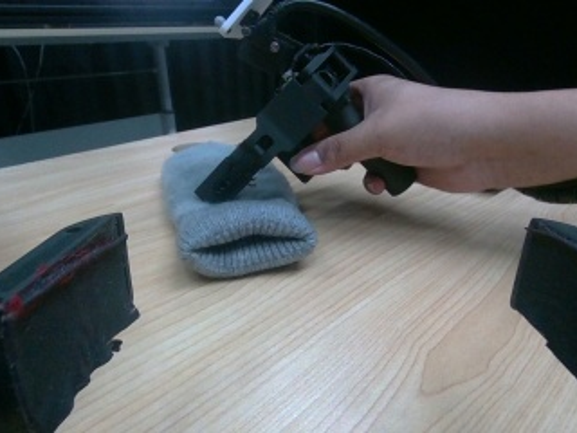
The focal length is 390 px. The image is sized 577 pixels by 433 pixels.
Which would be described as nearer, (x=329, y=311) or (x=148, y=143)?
(x=329, y=311)

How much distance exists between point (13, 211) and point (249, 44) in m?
0.24

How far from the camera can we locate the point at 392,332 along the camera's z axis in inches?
7.54

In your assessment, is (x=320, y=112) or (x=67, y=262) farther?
(x=320, y=112)

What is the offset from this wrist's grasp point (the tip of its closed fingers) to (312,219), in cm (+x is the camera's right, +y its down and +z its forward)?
(1.0, -0.5, 19.4)

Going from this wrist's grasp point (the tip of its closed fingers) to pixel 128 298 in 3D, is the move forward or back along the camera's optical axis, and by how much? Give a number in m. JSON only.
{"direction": "back", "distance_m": 0.024}

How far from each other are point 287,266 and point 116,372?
4.49 inches

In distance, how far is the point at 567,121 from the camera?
0.21 metres

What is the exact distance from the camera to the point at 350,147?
0.25 metres

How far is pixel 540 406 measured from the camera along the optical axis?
0.15 metres

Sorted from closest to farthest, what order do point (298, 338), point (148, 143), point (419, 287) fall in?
point (298, 338) → point (419, 287) → point (148, 143)

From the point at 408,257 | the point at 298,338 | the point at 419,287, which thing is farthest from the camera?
the point at 408,257

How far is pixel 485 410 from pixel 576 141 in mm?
150

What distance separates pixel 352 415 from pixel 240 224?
0.376 ft

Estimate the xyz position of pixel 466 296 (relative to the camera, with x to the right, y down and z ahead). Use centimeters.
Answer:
(9.8, 4.4, 21.6)

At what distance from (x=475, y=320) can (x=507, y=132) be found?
105 millimetres

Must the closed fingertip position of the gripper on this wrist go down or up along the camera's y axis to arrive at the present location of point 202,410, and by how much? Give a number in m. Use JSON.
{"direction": "down", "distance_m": 0.069}

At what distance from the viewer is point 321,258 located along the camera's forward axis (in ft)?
0.83

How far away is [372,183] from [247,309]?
5.21 inches

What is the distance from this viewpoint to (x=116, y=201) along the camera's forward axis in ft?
1.13

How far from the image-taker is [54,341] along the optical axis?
62 millimetres

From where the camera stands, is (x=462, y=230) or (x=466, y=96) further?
(x=462, y=230)

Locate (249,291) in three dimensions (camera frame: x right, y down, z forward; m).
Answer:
(-0.022, 0.043, 0.223)

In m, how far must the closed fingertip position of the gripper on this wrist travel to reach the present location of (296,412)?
0.08

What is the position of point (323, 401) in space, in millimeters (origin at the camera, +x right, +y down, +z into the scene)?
(14, 74, 156)

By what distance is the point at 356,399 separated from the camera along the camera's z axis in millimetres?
157

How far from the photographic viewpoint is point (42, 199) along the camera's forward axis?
348 mm
